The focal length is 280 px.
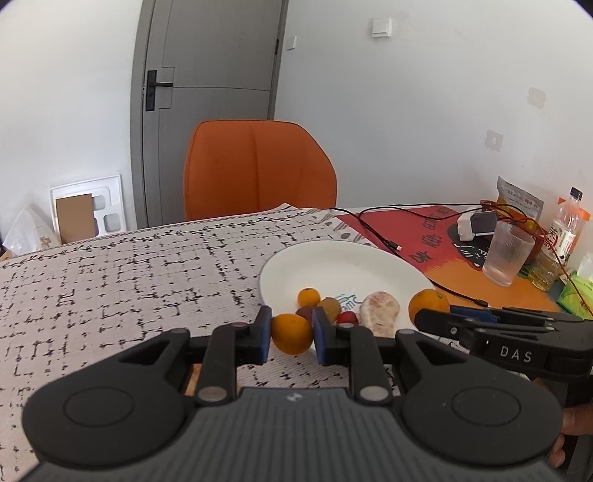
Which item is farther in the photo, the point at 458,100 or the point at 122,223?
the point at 122,223

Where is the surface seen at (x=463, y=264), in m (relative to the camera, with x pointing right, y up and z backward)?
(0.328, -0.033, -0.461)

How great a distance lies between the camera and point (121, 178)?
52.13 inches

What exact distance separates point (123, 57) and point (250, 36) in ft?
2.478

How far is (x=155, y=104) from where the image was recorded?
123.6 cm

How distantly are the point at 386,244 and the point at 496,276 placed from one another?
0.230 meters

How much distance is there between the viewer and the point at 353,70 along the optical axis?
1011 mm

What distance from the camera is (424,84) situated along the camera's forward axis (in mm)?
755

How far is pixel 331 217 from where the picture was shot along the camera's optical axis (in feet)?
1.709

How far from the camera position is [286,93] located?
148.3 centimetres

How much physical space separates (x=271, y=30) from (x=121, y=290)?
1755mm

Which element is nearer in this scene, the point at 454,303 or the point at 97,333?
the point at 97,333

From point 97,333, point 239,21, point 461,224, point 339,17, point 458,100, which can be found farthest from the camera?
point 239,21

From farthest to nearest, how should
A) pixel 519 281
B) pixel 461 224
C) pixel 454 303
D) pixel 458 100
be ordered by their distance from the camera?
1. pixel 458 100
2. pixel 461 224
3. pixel 519 281
4. pixel 454 303

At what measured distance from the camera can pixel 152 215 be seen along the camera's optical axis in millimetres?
1527

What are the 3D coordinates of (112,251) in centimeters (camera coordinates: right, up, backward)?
(-27.2, -0.7, -34.8)

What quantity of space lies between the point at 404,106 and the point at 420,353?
3.348 feet

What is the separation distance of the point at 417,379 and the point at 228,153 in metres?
0.719

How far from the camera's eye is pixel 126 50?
3.225ft

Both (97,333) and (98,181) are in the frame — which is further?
(98,181)

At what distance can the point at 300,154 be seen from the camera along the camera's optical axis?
81.7 cm

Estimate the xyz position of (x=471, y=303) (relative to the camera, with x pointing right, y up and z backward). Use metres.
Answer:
(0.270, -0.086, -0.351)

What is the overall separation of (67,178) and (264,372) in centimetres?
163.3
